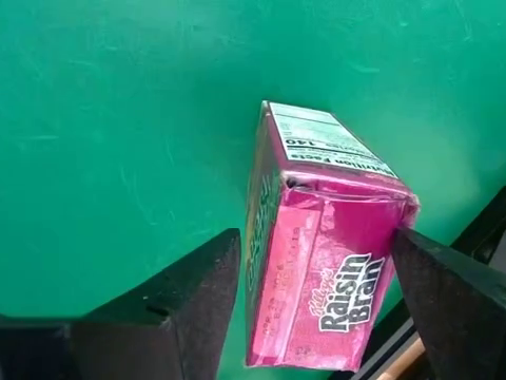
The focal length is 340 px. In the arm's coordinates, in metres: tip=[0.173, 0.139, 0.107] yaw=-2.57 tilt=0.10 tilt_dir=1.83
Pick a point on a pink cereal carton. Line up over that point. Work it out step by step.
Pink cereal carton: pixel (322, 238)
Spot straight below the gripper: (325, 247)
Gap right in the picture ≈ -0.001 m
Gap up in the picture ≈ 0.008 m
Picture right, in the arm's axes = (cos(yaw), sin(yaw)) = (cos(-2.57), sin(-2.57)) = (-0.841, -0.541)
Picture up, in the arm's axes = (-sin(yaw), cos(yaw)) = (0.541, -0.841)
Move = gap right × picture right + gap up × picture up = -0.001 × (-0.841, -0.541) + 0.008 × (0.541, -0.841) = (0.005, -0.006) m
Goal = tip + move = (0.173, 0.139) + (0.005, -0.006) = (0.178, 0.133) m
Distance to move = √(0.005² + (-0.006)²) = 0.008 m
Lined up before moving (within 0.02 m)? 0.008 < 0.02, so yes
